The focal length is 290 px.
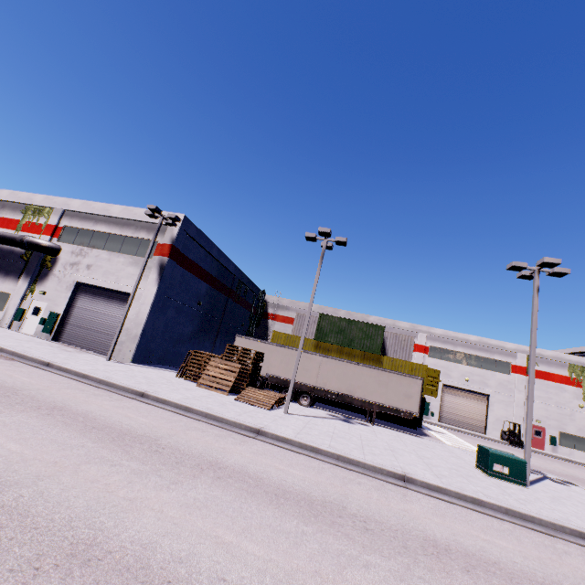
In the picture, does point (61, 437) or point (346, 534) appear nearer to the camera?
point (346, 534)

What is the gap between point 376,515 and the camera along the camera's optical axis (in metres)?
6.60

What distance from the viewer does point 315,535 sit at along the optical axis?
5.20m

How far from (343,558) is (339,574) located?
45 centimetres

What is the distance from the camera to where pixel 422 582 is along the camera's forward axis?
4.62 m

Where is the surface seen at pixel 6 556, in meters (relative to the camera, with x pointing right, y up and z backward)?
(-3.19, -2.94, -3.27)

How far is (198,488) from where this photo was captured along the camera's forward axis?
19.0 ft

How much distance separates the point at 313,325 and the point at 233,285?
31.5 feet

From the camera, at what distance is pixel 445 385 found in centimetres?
3534

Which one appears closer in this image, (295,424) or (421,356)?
(295,424)

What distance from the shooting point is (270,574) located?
13.1 feet

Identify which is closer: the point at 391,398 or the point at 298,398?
the point at 298,398

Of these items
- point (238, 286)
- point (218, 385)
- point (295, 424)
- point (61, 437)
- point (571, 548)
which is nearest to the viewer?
point (61, 437)

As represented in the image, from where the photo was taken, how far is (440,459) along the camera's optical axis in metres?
13.2

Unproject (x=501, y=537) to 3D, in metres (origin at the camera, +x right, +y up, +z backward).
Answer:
(5.04, -5.93, -7.06)

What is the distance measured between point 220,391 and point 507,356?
34.9m

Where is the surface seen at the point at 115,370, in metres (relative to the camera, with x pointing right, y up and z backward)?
(-9.05, -4.00, -14.96)

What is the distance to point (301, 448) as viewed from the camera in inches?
397

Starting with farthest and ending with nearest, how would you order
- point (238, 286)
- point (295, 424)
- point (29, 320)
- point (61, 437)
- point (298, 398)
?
1. point (238, 286)
2. point (29, 320)
3. point (298, 398)
4. point (295, 424)
5. point (61, 437)

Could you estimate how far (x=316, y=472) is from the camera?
8.38 metres

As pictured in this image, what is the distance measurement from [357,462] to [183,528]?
6748 mm

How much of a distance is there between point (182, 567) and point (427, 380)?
2620cm

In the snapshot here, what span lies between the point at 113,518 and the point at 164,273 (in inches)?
713
